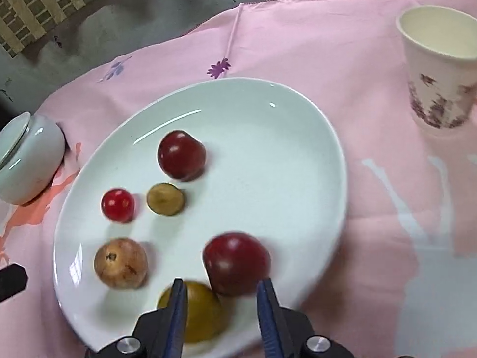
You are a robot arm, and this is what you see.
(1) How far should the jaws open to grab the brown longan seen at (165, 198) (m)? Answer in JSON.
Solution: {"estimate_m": 0.032}
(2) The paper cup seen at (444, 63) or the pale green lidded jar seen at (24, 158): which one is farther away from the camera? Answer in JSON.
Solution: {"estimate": "pale green lidded jar"}
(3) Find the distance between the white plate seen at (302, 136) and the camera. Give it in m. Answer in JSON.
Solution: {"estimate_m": 0.218}
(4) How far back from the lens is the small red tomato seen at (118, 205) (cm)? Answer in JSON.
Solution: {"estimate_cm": 24.7}
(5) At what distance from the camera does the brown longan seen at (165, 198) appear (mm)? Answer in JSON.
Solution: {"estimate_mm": 235}
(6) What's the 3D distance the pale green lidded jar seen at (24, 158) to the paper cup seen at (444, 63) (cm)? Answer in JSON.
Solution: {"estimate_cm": 44.1}
